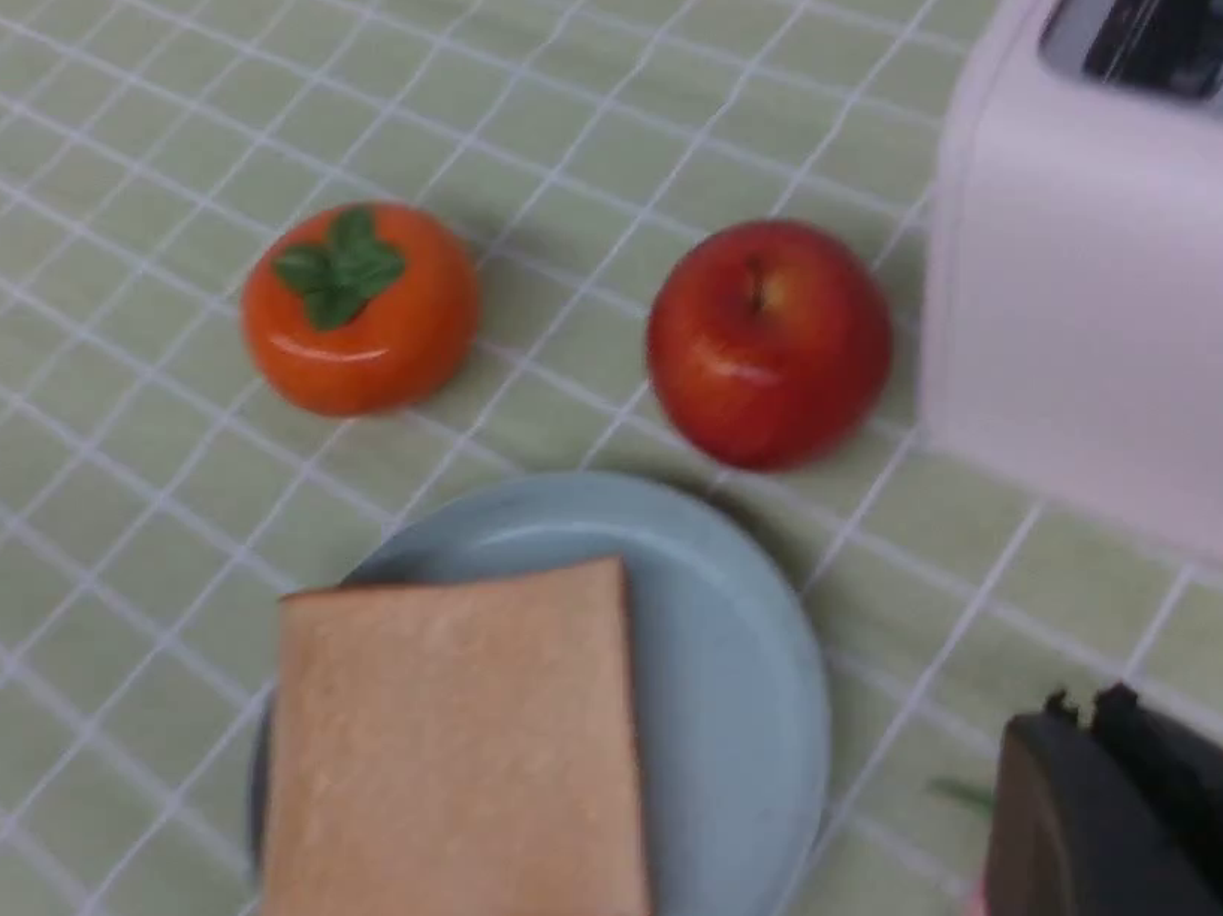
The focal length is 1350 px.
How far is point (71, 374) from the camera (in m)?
0.597
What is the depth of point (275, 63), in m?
0.663
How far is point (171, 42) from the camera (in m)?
0.698
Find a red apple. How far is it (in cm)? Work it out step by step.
Position in the image: (767, 332)
Opposite edges: (680, 431), (855, 256)
Apparent span = √((855 − 680)² + (431 − 256)²) = 247 px
Actual span ≈ 7.9 cm
Depth = focal length × actual span ÷ apparent span = 1350 × 7.9 ÷ 247 = 43.2 cm
